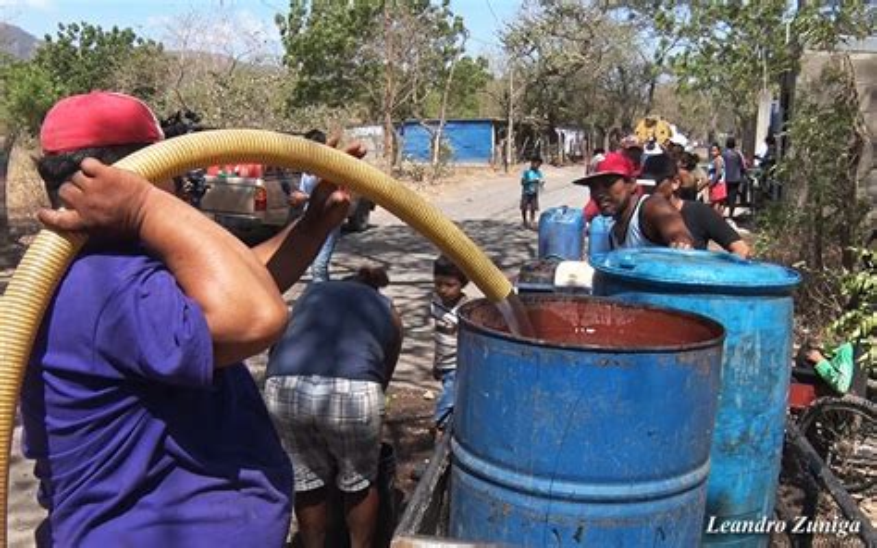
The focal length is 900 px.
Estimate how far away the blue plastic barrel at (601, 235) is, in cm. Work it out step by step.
Opposite edges: (600, 214), (599, 254)
Real size ~ 29.9 cm
Size in the image = sqrt((600 - 599)**2 + (254 - 214)**2) = 40 px
Distance = focal length * real size / size in the image = 900 * 29.9 / 40 = 672.8 cm
